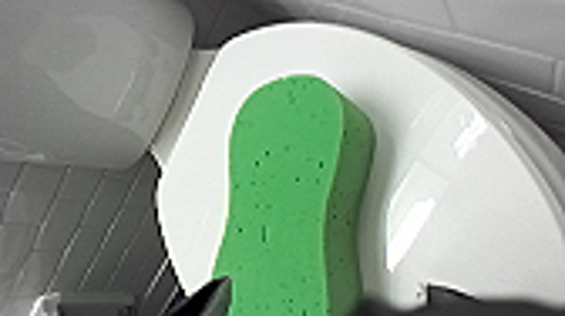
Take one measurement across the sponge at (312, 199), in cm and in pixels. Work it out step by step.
Real span ≈ 10.8 cm
Edges: (231, 191), (359, 204)
Apparent span = sqrt((359 - 231)^2 + (204 - 191)^2) = 129 px
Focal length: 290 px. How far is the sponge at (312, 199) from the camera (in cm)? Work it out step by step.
Depth = focal length * real span / apparent span = 290 * 10.8 / 129 = 24.3 cm
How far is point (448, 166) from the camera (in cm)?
21.5
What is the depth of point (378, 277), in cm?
22.9
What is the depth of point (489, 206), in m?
0.195
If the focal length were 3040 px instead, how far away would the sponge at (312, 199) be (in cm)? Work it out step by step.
Depth = focal length * real span / apparent span = 3040 * 10.8 / 129 = 254.5 cm
